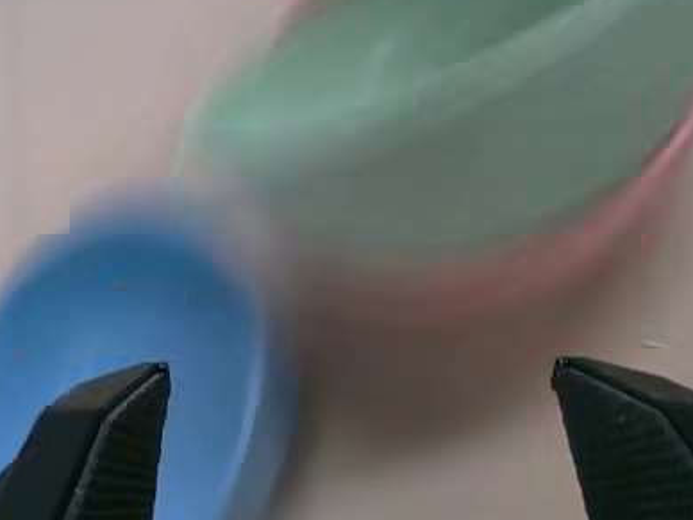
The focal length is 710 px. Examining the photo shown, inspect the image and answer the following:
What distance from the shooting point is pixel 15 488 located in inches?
2.48

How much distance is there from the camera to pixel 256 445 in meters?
0.187

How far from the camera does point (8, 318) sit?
251mm

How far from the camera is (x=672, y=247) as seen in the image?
18.8cm

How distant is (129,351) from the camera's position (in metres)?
0.255

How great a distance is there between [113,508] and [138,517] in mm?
11

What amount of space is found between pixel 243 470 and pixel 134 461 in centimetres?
10.4

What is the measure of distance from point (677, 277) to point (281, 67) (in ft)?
0.452

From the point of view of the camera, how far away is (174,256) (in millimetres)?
247

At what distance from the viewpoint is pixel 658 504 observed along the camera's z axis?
7.6 centimetres

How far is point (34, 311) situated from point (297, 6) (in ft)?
0.517

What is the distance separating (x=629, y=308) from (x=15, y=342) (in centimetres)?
20.5

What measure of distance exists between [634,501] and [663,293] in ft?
0.386

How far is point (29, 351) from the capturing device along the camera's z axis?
0.820 ft

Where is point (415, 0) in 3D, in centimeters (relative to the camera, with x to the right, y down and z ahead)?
(2.1, -8.1, 23.2)

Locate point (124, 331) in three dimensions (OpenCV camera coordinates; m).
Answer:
(-0.082, 0.026, 0.256)

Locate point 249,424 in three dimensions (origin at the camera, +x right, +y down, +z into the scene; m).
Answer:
(-0.026, 0.044, 0.184)

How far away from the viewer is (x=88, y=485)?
0.065 metres
